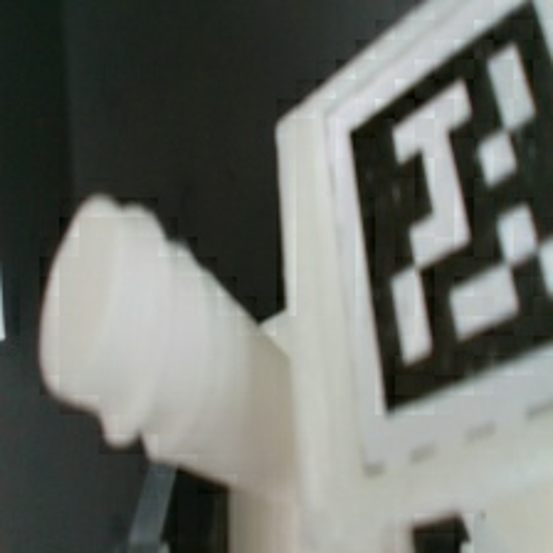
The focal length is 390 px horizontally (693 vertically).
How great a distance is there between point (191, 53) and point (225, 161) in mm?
31

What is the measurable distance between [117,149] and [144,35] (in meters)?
0.030

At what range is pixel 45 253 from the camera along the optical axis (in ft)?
0.555

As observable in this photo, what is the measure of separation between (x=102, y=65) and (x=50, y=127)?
2.7 cm

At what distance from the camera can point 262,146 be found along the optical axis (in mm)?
169

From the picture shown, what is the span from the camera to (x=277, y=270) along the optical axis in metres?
0.168

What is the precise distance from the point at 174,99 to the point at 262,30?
4.2 cm

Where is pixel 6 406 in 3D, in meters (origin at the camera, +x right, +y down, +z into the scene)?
(-0.118, 0.033, 0.168)

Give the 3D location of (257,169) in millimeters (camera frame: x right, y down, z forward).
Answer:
(-10, -25, 169)

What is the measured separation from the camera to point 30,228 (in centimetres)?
16.9

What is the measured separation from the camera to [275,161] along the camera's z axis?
169mm

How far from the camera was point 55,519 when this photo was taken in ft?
0.548

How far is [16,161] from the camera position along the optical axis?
17.0cm

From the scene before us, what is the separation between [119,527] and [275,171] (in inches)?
4.26

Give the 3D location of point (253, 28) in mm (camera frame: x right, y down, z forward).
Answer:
(-12, -59, 169)

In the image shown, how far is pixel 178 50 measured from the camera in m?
0.170

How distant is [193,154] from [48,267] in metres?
0.069

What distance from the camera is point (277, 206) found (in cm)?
16.8
